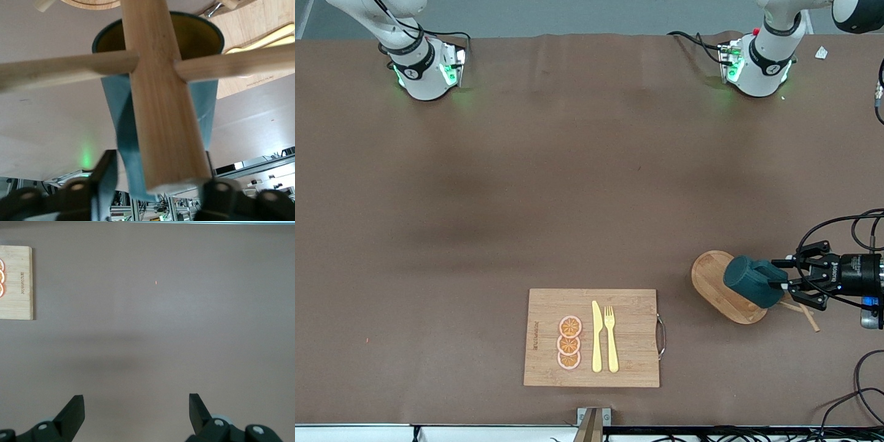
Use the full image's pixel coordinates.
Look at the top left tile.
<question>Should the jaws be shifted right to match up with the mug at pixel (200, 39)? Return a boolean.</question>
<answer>true</answer>
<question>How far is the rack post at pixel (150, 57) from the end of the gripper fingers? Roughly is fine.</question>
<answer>3 inches</answer>
